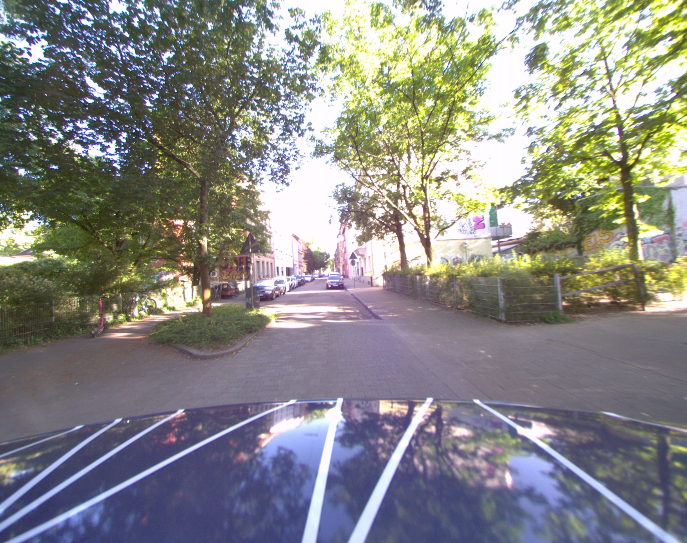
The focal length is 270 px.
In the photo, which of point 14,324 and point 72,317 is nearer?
point 14,324

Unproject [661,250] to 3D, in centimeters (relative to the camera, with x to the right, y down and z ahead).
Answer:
(1633, -110, 1379)

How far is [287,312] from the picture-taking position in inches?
490

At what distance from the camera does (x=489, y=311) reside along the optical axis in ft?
22.9

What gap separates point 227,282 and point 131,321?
42.7 ft

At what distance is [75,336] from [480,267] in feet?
41.0

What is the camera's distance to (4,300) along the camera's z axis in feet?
21.8

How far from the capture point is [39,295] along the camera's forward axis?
7.36m

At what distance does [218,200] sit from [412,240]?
18606 mm

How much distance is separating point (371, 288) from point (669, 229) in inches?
692

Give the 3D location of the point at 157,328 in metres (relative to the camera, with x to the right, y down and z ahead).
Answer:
(-6.87, 2.07, 9.72)

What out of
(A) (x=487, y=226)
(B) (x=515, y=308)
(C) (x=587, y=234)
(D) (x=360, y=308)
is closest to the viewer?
(B) (x=515, y=308)

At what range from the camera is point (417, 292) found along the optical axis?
12719 mm

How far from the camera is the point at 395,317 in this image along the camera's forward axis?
942 cm

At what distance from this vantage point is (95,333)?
802 cm

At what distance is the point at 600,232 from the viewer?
14383mm

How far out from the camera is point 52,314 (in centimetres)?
763

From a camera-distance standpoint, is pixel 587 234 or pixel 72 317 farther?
pixel 587 234

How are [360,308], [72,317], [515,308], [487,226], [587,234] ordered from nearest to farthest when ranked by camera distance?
[515,308], [72,317], [360,308], [587,234], [487,226]

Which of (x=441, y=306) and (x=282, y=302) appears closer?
(x=441, y=306)

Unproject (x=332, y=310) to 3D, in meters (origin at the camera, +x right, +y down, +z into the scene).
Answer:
(-0.54, 1.84, 12.50)

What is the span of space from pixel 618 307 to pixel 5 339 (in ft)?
53.6

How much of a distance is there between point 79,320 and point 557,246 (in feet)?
78.1
